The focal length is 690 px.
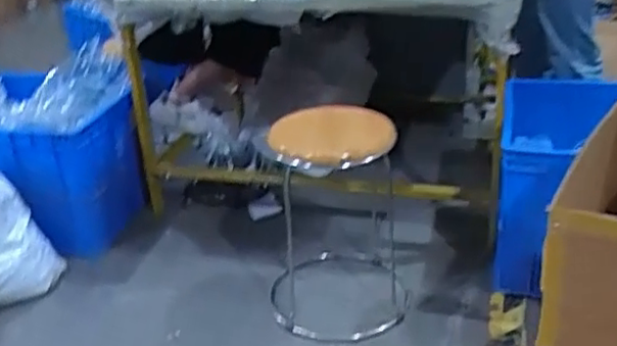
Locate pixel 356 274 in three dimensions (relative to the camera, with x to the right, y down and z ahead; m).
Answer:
(0.125, 0.270, 1.871)

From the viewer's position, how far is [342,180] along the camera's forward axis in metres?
2.053

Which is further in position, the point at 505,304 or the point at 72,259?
the point at 72,259

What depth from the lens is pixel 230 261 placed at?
1934 mm

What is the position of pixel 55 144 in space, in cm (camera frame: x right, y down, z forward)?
(-73.8, -8.3, 197.5)

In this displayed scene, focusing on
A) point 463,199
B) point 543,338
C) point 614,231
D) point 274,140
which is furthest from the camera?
point 463,199

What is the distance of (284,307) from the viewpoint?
171.4 cm

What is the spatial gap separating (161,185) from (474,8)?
1.113m

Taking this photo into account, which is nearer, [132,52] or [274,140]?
[274,140]

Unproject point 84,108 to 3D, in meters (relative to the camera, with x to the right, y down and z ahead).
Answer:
(-0.679, -0.194, 2.051)

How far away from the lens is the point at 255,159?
2.097 meters

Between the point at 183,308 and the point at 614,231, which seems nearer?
the point at 614,231

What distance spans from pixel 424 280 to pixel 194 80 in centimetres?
123.6

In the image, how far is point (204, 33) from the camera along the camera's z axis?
6.172ft

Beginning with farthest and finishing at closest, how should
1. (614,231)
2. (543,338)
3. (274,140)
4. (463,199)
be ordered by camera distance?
(463,199)
(274,140)
(543,338)
(614,231)

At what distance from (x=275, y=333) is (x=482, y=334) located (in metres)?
0.483

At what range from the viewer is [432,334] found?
65.12 inches

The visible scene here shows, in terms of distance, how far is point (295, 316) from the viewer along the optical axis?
66.48 inches

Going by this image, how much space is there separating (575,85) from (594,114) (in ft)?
0.370

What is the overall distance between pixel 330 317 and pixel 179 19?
953 mm

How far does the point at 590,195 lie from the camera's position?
1718 millimetres

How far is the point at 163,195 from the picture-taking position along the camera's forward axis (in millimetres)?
2320

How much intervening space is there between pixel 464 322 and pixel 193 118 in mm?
1064
